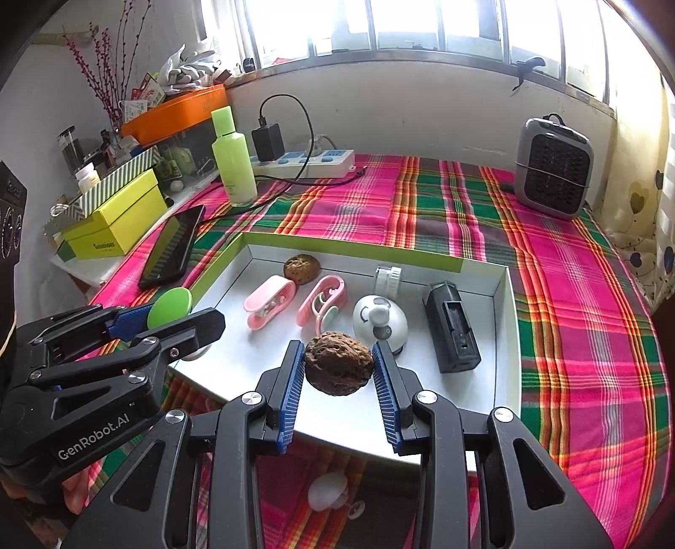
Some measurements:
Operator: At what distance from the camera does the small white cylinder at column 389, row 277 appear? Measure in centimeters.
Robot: About 18.4 centimeters.
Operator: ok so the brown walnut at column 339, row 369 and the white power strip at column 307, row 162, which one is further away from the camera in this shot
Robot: The white power strip.
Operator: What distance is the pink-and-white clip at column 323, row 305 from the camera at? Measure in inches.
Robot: About 7.3 inches.
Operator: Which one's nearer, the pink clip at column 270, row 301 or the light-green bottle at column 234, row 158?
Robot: The pink clip.
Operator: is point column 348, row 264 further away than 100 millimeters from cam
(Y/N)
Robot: Y.
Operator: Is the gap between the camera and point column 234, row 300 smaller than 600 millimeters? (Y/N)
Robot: Y.
